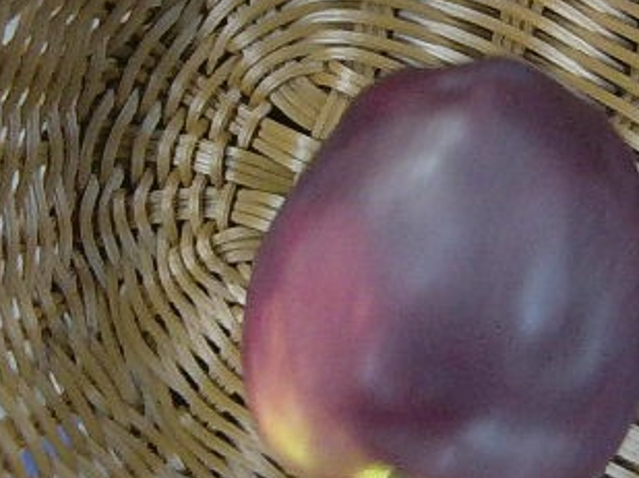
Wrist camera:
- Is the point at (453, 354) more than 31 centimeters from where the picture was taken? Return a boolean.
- false
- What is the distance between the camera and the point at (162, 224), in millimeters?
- 236 millimeters
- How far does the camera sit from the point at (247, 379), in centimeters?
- 18.0 centimeters
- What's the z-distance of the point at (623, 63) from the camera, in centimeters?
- 21.9 centimeters
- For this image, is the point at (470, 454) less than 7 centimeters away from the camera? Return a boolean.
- false
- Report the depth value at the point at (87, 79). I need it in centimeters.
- 23.0 centimeters
